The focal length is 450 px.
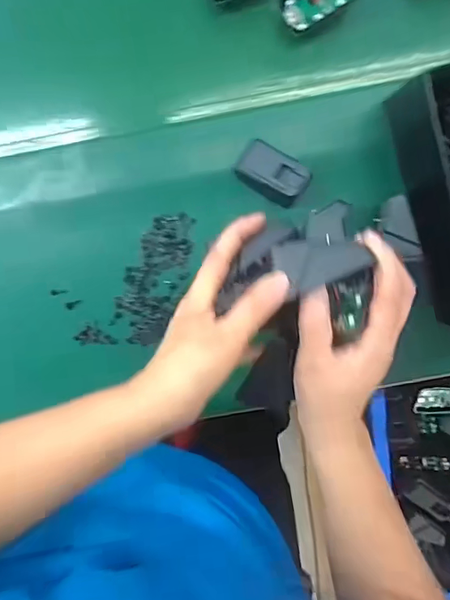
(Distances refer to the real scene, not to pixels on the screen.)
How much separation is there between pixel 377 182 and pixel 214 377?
295mm

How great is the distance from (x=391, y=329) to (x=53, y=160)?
0.35m

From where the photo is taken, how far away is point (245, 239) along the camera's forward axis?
31.8cm

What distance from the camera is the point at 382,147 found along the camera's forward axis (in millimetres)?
449

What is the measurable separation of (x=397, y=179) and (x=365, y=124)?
0.06m

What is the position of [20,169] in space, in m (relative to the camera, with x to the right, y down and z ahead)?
(-0.203, -0.129, 0.431)

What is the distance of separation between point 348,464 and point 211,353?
0.432ft

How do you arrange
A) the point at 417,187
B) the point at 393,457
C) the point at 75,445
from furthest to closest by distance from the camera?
the point at 393,457 → the point at 417,187 → the point at 75,445

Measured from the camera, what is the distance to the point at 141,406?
0.900 feet

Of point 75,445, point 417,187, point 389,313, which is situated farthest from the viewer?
point 417,187

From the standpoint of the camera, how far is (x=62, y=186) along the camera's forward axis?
43.1 cm

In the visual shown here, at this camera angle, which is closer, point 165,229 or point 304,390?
point 304,390

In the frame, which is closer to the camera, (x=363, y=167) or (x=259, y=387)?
(x=259, y=387)

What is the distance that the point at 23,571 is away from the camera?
9.40 inches

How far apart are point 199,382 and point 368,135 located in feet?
1.04

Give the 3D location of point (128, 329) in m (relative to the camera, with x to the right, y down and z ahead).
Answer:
(-0.099, 0.030, 0.455)

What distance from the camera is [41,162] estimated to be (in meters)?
0.43

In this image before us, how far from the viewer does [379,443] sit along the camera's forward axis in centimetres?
66.6

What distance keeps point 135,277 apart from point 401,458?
1.578 feet

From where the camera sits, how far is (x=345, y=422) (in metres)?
0.32

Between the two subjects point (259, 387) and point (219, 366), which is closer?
point (219, 366)

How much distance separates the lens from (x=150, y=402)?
10.80 inches

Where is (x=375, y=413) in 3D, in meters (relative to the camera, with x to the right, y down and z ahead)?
(0.214, 0.162, 0.669)
